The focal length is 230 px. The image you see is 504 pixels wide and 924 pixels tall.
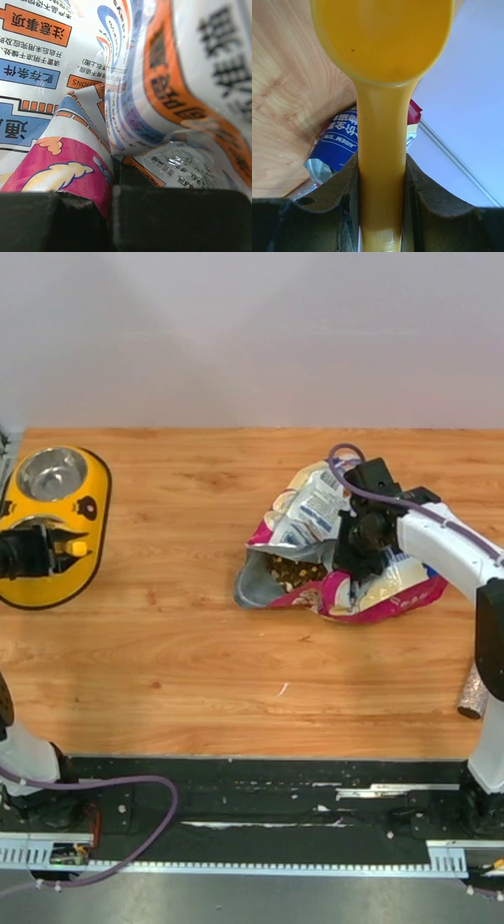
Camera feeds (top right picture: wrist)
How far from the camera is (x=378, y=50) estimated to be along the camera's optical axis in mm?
88

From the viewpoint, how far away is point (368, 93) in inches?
3.83

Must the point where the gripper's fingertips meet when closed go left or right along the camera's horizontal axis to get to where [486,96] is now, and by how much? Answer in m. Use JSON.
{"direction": "right", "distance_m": 0.306}

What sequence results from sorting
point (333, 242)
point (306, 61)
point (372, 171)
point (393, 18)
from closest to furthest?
point (333, 242), point (393, 18), point (372, 171), point (306, 61)

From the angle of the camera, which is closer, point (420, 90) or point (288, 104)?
point (288, 104)

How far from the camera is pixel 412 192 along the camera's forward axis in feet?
0.286

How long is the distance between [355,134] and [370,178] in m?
0.331

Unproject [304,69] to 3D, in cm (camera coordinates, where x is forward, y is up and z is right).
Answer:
(26.3, 6.5, -8.4)

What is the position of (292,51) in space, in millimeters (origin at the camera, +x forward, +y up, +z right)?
(227, 74, -84)

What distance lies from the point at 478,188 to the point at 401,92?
3.622 ft

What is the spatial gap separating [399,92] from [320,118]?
34.4 cm

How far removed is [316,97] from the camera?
34.3 cm

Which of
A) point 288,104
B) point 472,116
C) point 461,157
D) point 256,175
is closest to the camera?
point 288,104

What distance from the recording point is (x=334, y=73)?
32.6 centimetres

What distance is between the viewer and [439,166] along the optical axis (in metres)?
1.072

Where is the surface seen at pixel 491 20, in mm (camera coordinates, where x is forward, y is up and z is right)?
(466, 221, 238)

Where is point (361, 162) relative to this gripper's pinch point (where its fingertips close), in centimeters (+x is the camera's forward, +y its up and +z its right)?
(-4.0, 0.1, -1.1)

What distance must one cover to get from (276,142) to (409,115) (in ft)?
0.965

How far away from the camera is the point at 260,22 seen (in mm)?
174

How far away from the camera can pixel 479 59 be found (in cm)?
56.5

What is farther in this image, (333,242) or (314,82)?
(314,82)

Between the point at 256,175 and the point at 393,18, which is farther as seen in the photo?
the point at 256,175

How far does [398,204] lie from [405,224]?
1.2cm

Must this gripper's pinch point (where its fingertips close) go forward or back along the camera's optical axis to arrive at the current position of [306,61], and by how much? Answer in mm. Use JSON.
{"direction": "forward", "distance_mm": 105}

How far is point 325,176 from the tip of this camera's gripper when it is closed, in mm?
286

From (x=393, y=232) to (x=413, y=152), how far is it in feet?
3.233

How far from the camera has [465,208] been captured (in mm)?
65
